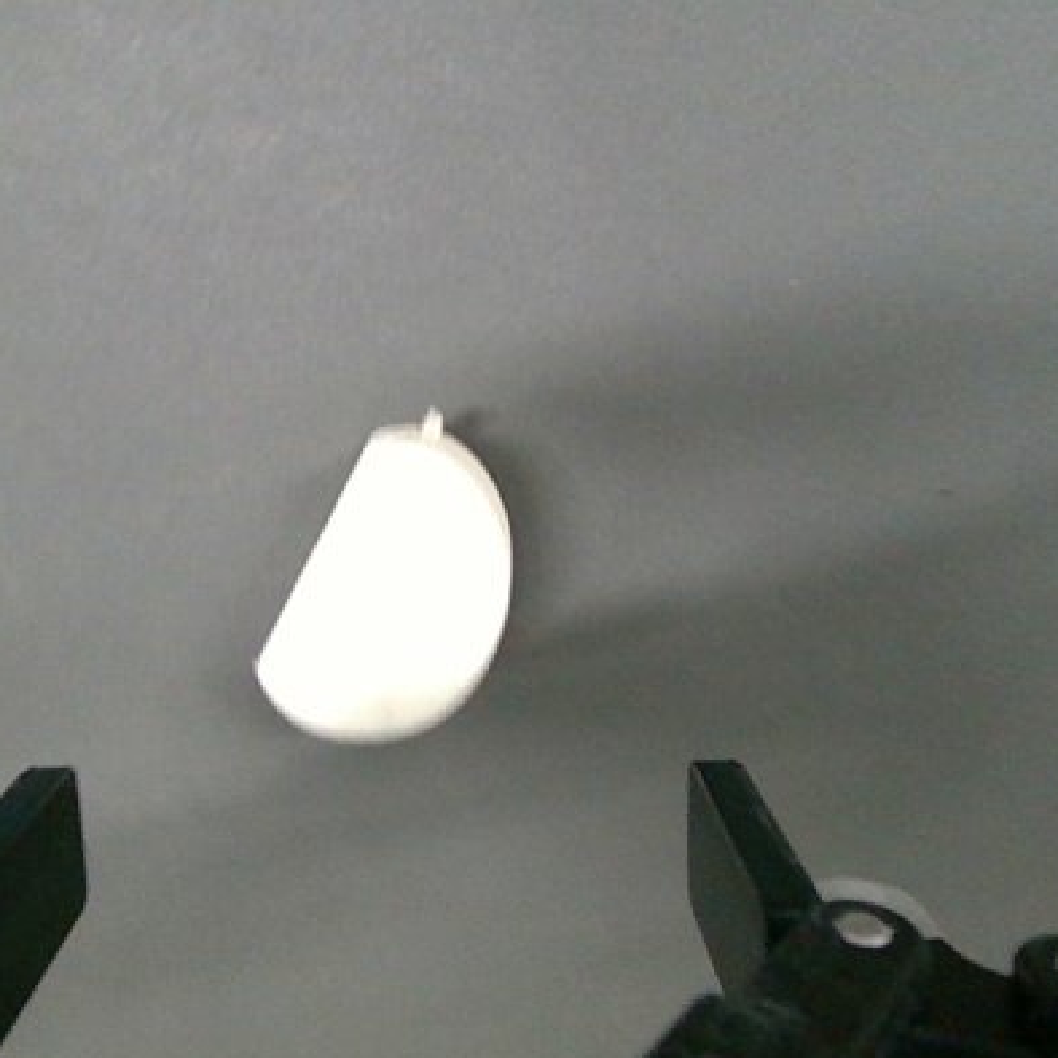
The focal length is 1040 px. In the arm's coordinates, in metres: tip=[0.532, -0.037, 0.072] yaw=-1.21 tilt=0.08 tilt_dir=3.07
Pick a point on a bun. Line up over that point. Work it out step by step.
Bun: pixel (390, 584)
Spot straight below the gripper: (413, 694)
Offset right in the picture ~ -0.006 m
Offset up in the picture ~ 0.021 m
Picture right, in the arm's axes = (cos(yaw), sin(yaw)) = (cos(-1.21), sin(-1.21)) = (0.353, -0.936)
Picture up, in the arm's axes = (-sin(yaw), cos(yaw)) = (0.936, 0.353)
Move = offset right * picture right + offset up * picture up = -0.006 * (0.353, -0.936) + 0.021 * (0.936, 0.353) = (0.018, 0.013) m
Target = tip + move = (0.532, -0.037) + (0.018, 0.013) = (0.550, -0.024) m
Length of the move = sqrt(0.018**2 + 0.013**2) = 0.022 m
Lined up already (within 0.02 m)? 0.022 >= 0.02, so no
